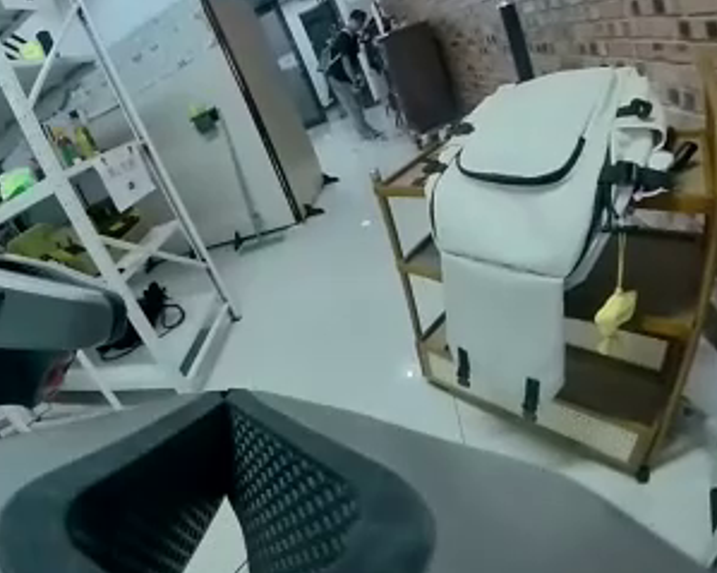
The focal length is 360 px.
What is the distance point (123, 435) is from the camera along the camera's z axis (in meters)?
0.073

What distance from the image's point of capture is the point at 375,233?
2220mm

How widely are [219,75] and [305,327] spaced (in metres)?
1.739

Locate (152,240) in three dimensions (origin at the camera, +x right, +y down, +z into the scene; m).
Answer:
(-0.857, -0.174, 1.348)

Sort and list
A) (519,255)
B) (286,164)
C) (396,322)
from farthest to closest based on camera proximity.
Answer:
1. (286,164)
2. (396,322)
3. (519,255)

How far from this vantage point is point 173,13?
5.665 ft

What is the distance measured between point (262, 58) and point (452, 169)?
246.4cm

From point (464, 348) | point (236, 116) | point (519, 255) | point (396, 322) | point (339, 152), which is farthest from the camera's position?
point (339, 152)

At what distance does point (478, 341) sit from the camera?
0.757 m

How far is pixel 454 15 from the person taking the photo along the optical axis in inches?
85.07

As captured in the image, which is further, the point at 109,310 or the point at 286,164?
the point at 286,164

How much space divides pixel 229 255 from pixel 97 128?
154.4cm

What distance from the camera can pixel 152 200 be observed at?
2.549m

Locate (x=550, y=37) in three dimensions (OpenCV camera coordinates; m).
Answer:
(0.861, -0.949, 1.296)

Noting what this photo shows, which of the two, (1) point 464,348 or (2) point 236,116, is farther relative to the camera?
(2) point 236,116

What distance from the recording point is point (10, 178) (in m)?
0.832

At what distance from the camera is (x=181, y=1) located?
1685 mm

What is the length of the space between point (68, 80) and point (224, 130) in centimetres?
122.9

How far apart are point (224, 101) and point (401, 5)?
249.6 cm

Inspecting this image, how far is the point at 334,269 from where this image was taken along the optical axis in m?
1.996

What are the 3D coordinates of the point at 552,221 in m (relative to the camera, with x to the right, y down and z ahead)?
(0.294, -0.086, 0.546)

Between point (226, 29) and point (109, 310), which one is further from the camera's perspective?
point (226, 29)

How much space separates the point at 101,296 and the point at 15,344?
4.3cm
